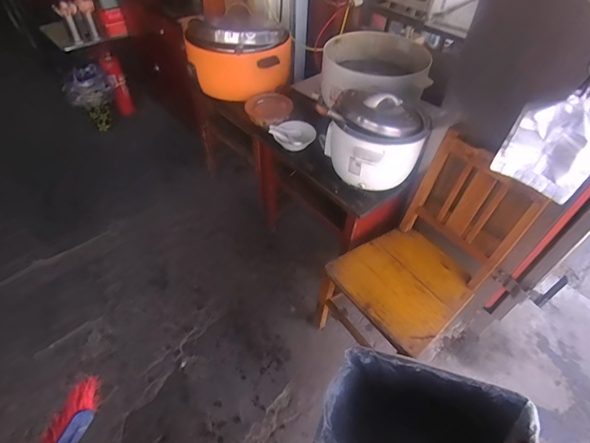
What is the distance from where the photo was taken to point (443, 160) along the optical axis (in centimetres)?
108.4

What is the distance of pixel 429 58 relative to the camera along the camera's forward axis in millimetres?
1514

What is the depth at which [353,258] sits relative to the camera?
1.19 meters

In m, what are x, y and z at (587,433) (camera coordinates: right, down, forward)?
(1.014, 0.735, 1.225)

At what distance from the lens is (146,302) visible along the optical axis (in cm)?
149.6

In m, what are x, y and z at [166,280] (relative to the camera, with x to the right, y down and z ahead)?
(-0.576, 0.267, 1.590)

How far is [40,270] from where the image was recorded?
1.42m

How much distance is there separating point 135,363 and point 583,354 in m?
1.74

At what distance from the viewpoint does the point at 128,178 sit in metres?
2.05

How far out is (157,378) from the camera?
1.27 meters

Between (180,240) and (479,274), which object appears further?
(180,240)

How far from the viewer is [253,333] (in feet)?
4.67

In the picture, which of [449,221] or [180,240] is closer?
[449,221]

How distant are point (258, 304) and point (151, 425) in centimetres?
56.5

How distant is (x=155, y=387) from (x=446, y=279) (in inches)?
42.08

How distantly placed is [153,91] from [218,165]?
0.63 metres

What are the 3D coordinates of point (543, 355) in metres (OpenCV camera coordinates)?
(0.990, 0.532, 1.408)

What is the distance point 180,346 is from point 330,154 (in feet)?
3.03

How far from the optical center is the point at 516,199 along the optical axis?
0.96 meters

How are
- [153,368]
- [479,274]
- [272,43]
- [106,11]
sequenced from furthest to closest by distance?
1. [106,11]
2. [272,43]
3. [153,368]
4. [479,274]

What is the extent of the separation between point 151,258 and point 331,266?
0.95 m

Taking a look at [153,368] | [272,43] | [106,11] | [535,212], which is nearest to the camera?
[535,212]

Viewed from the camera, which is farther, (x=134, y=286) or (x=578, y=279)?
(x=578, y=279)
